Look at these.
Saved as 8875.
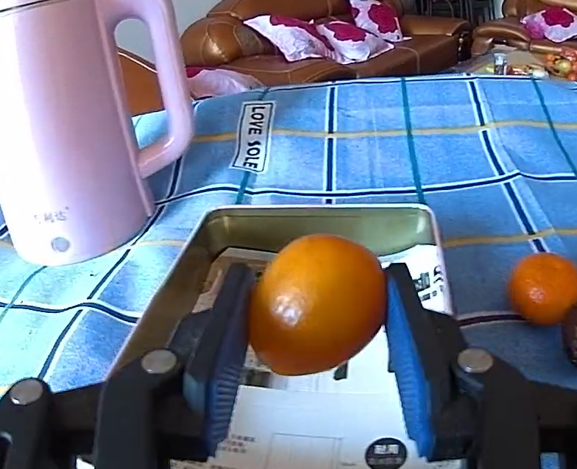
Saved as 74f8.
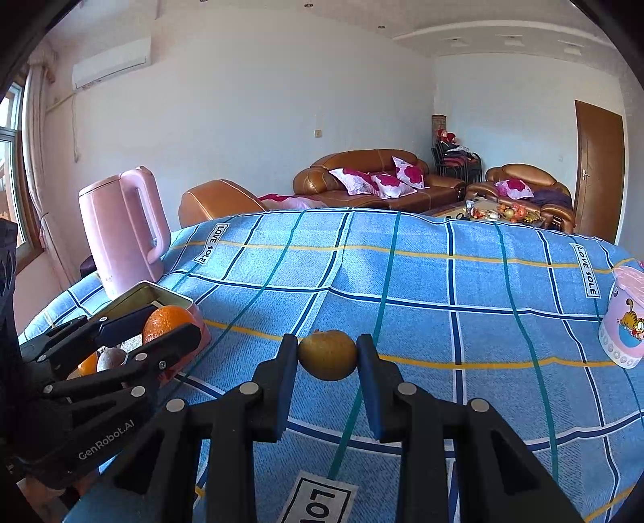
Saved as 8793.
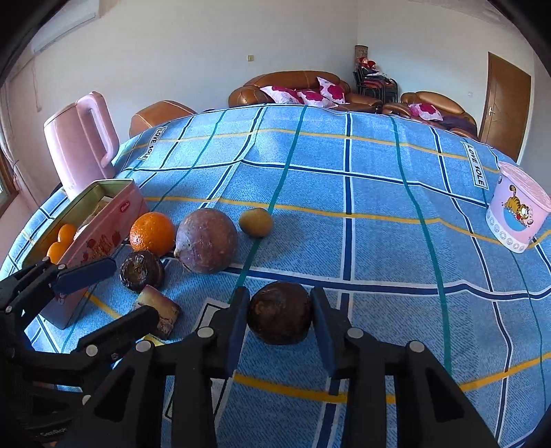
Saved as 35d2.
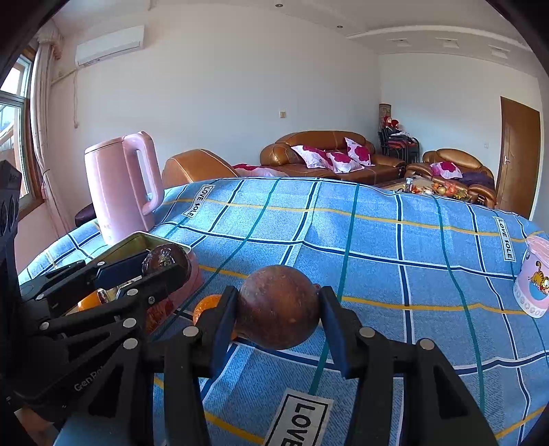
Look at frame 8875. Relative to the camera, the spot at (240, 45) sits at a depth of 2.260 m.
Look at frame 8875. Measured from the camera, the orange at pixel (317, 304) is 0.106 m away.
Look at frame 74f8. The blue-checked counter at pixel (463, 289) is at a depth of 0.255 m.
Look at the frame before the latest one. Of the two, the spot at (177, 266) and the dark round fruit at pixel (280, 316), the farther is the spot at (177, 266).
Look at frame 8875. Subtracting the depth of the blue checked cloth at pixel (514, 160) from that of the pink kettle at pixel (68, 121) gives -0.070 m.
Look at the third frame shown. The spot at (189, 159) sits 0.319 m from the camera.
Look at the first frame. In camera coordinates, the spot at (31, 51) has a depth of 0.267 m.
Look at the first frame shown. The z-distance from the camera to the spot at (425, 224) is 0.275 m.
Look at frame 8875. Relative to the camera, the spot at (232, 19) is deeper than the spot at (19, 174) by 2.025 m.
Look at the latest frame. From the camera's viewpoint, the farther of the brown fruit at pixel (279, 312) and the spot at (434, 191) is the spot at (434, 191).
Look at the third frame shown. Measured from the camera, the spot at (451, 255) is 0.143 m away.
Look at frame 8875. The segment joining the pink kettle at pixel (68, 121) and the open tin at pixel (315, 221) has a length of 0.199 m.
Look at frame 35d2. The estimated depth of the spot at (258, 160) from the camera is 2.545 m.
